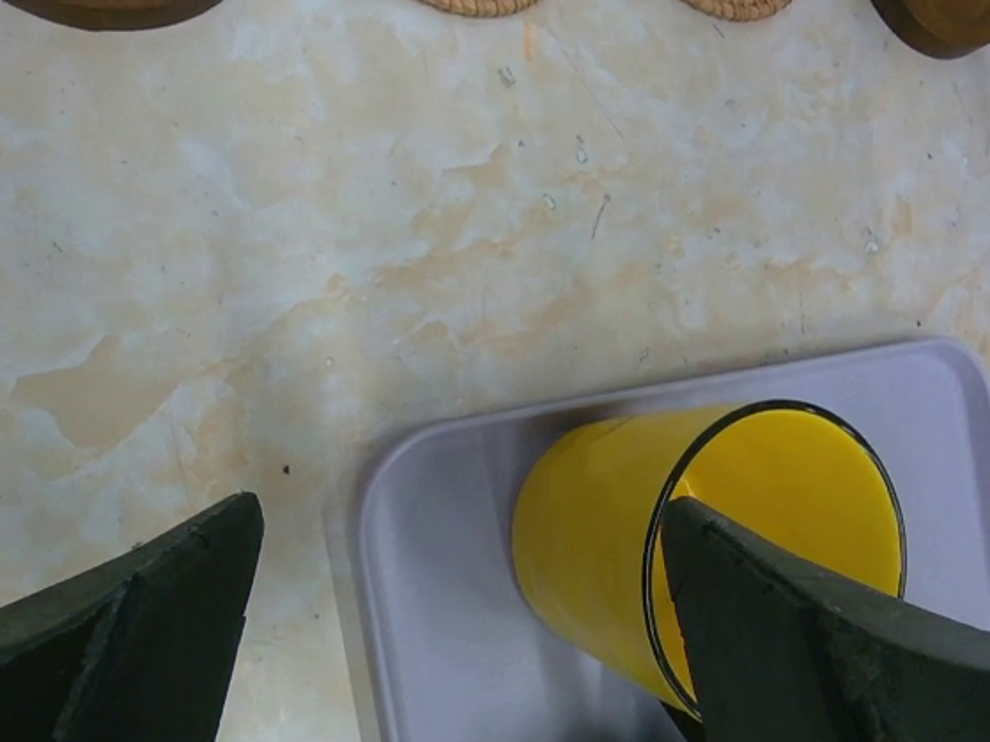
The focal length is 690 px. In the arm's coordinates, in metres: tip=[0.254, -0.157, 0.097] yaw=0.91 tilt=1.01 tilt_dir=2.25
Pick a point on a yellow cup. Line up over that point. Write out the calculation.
Yellow cup: at (780, 468)
Spot straight below the gripper: (380, 509)
Offset right in the picture ~ 0.112 m
Offset up in the picture ~ 0.012 m
Picture right, in the arm's axes = (cos(yaw), sin(yaw)) = (cos(0.91), sin(0.91)) = (0.614, 0.790)
Picture up, in the arm's axes = (-sin(yaw), cos(yaw)) = (-0.790, 0.614)
Move = offset right * picture right + offset up * picture up = 0.112 * (0.614, 0.790) + 0.012 * (-0.790, 0.614) = (0.059, 0.096) m
Target = tip + move = (0.254, -0.157) + (0.059, 0.096) = (0.313, -0.061) m
Distance to move = sqrt(0.059**2 + 0.096**2) = 0.113 m
Lined up before moving (within 0.02 m)? 0.113 >= 0.02, so no
